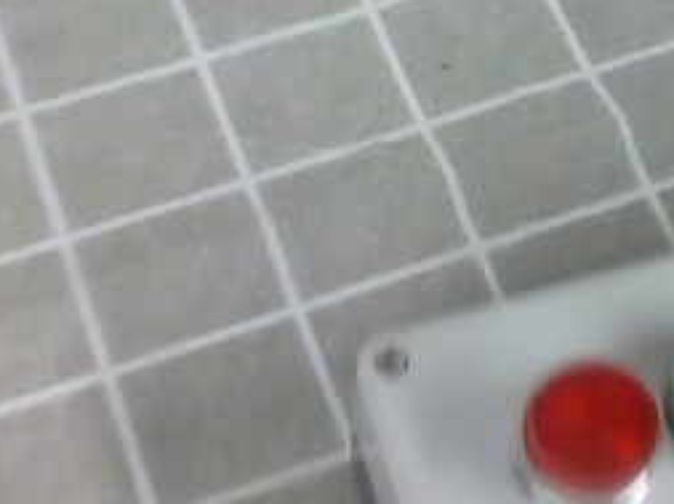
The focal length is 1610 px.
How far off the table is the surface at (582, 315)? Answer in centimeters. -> approx. 6.6cm
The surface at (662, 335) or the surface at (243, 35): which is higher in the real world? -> the surface at (662, 335)
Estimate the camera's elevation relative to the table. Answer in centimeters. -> approx. 36.9cm
